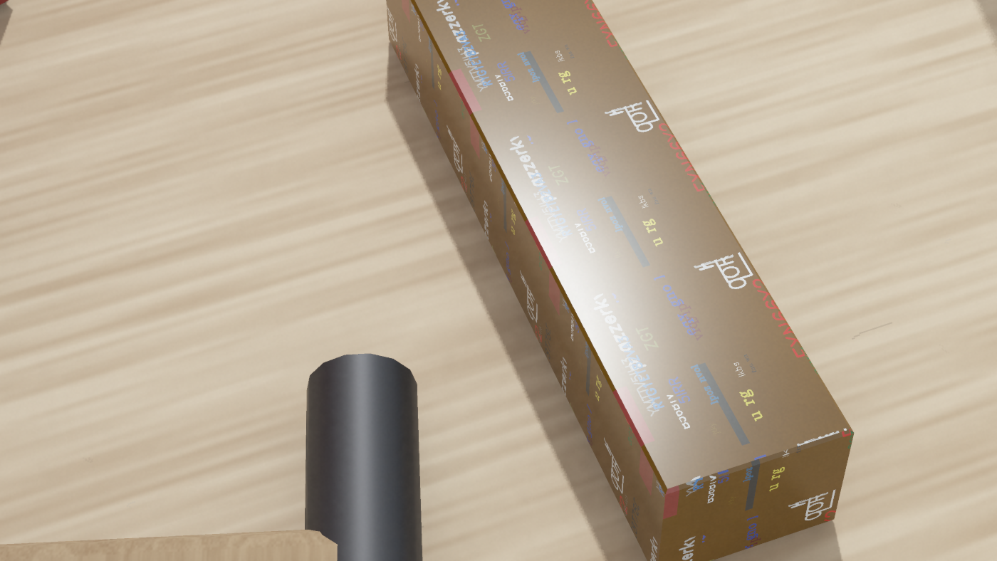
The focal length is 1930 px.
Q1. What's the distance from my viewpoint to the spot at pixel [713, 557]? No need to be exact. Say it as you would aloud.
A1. four hundred fifty-one millimetres

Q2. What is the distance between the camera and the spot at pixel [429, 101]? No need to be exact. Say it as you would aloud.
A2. five hundred thirty-nine millimetres

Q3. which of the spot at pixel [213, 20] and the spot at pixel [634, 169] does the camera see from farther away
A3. the spot at pixel [213, 20]

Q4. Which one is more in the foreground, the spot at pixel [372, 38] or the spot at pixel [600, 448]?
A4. the spot at pixel [600, 448]

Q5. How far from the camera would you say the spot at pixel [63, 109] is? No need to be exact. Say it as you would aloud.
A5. five hundred fifty-one millimetres

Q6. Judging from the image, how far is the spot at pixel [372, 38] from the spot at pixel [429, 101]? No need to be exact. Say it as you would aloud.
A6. forty-one millimetres

